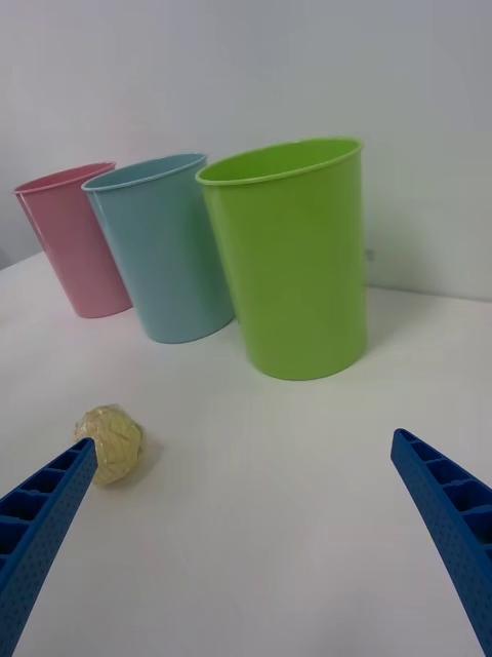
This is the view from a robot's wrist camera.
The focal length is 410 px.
<question>Find the distance between point (77,205) and the camera.</question>
<answer>Close to 22.6 inches.</answer>
<question>Find the distance between point (41,113) and the camera.</question>
<answer>Close to 31.7 inches.</answer>
<question>Find the distance between point (406,526) and the camera.</question>
<answer>Close to 11.5 inches.</answer>
<question>Find the distance between point (180,571) and the camera.</question>
<answer>Close to 11.7 inches.</answer>
<question>Find the distance between point (289,48) and the camera.</question>
<answer>Close to 18.9 inches.</answer>
